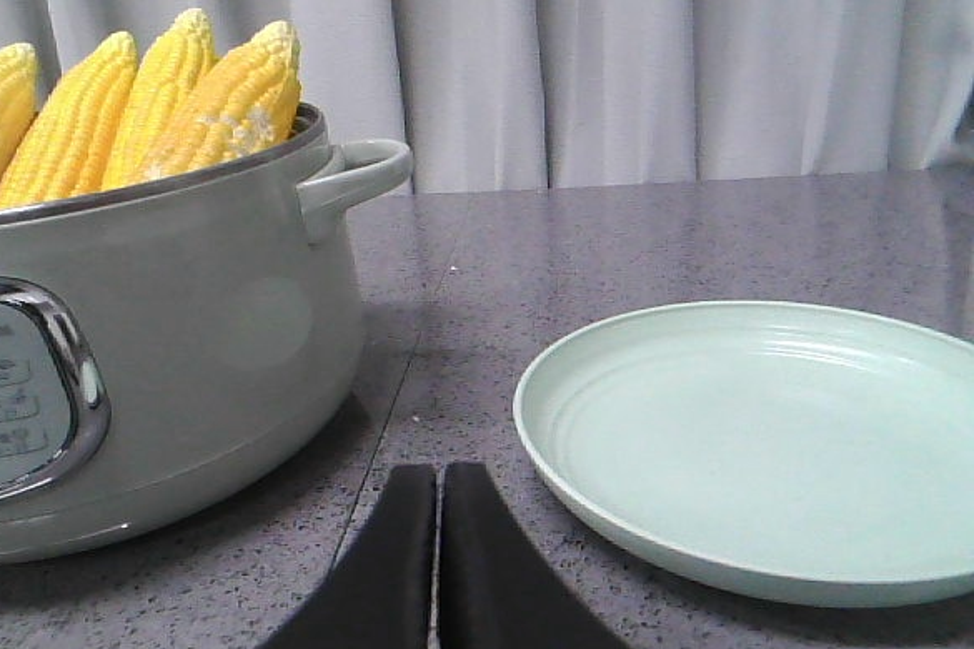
Suppose the corn gets nudged to the left in the picture; would it end up more centred?
Answer: No.
Placing a thin print of this photo face up on a lightbox and looking down, which side would the corn appear on: left or right?
Answer: Left.
